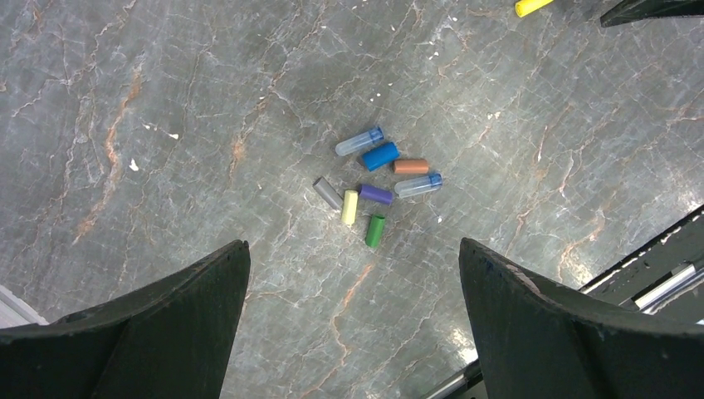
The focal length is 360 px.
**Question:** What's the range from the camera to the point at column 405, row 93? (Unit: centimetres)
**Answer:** 31.8 centimetres

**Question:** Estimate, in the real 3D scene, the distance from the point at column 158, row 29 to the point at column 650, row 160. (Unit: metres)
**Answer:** 0.465 metres

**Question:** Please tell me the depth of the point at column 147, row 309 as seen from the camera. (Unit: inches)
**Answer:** 3.1 inches

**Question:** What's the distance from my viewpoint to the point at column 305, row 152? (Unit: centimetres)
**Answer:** 32.7 centimetres

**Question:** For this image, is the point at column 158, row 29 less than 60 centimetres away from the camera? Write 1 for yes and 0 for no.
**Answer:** 1

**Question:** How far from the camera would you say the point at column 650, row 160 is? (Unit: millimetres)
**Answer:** 346 millimetres

